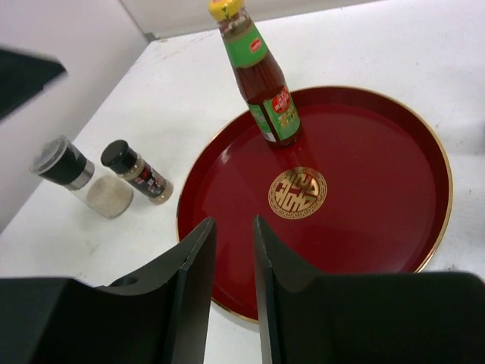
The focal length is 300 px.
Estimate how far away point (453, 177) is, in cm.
29.1
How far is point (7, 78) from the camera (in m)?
0.208
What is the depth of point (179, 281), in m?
0.075
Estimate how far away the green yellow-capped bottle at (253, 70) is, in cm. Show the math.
True span ≈ 4.5 cm
Endpoints: (236, 77), (276, 61)
Span in pixels = √((276 − 236)² + (77 − 61)²) = 43 px
Distance = focal length × true span / span in pixels = 300 × 4.5 / 43 = 31.4 cm
